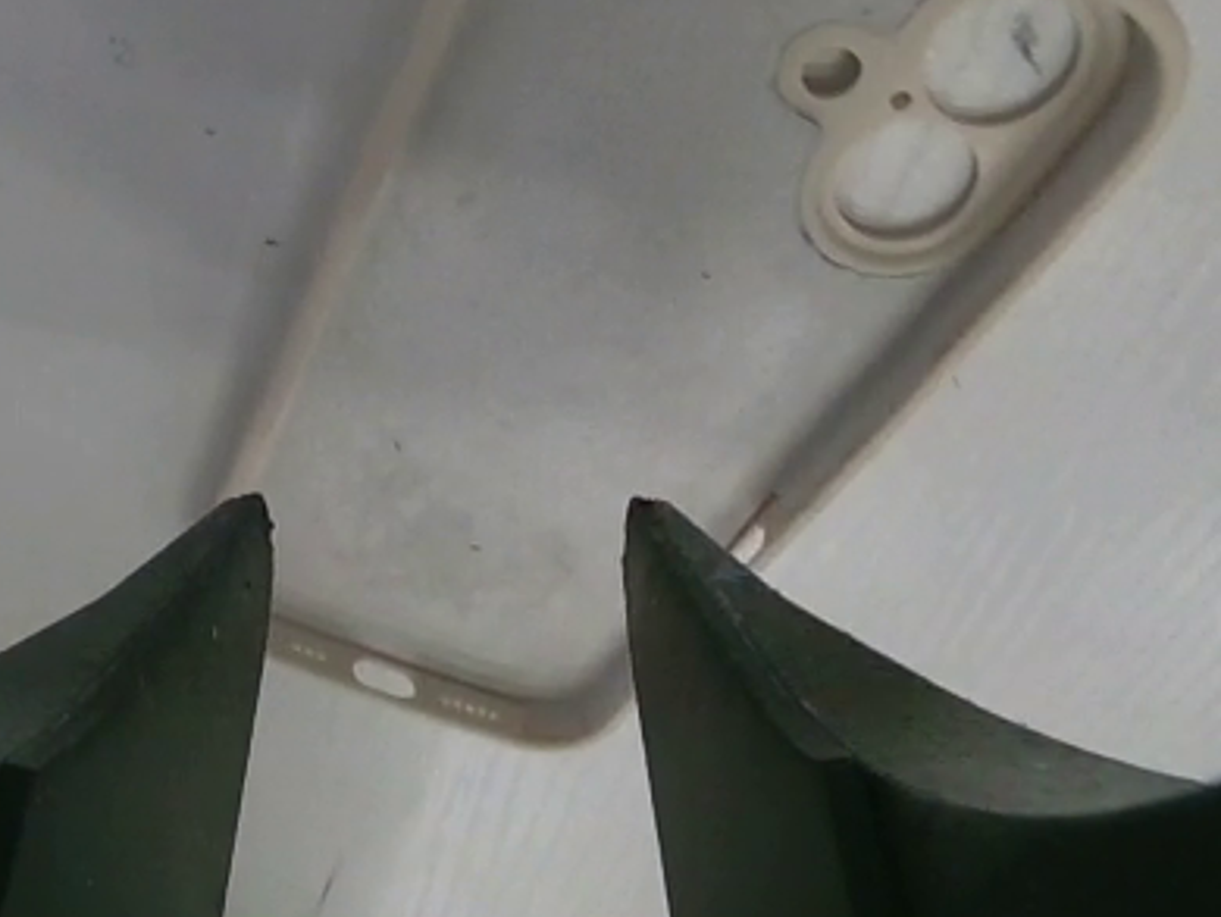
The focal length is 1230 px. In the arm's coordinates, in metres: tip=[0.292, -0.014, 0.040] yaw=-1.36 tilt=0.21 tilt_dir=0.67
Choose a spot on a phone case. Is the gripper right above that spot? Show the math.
Phone case: at (759, 82)
Going straight down, the gripper lands at: (466, 370)
Offset right in the picture ≈ 0.033 m
Offset up in the picture ≈ 0.046 m
Picture right, in the arm's axes = (cos(yaw), sin(yaw)) = (cos(-1.36), sin(-1.36)) = (0.209, -0.978)
Picture up, in the arm's axes = (-sin(yaw), cos(yaw)) = (0.978, 0.209)
Move = offset right × picture right + offset up × picture up = 0.033 × (0.209, -0.978) + 0.046 × (0.978, 0.209) = (0.052, -0.023) m
Target = tip + move = (0.292, -0.014) + (0.052, -0.023) = (0.344, -0.037) m
Length of the move = √(0.052² + (-0.023)²) = 0.057 m
Lined up (within 0.02 m)? 0.057 ≥ 0.02, so no
